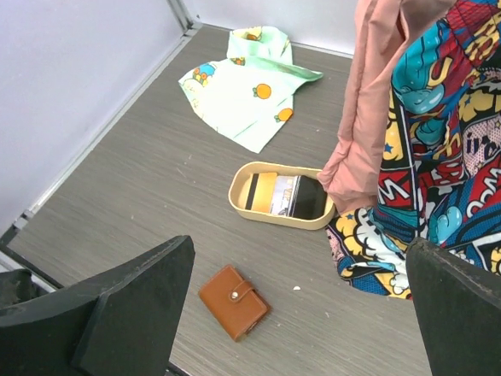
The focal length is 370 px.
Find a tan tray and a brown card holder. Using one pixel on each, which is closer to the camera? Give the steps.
Tan tray: at (252, 168), depth ≈ 69.0 cm
Brown card holder: at (237, 306), depth ≈ 56.4 cm
Compare the depths: 56.4 < 69.0
Closer: brown card holder
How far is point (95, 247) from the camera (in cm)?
70.9
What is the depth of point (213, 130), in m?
0.795
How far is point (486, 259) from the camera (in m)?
0.545
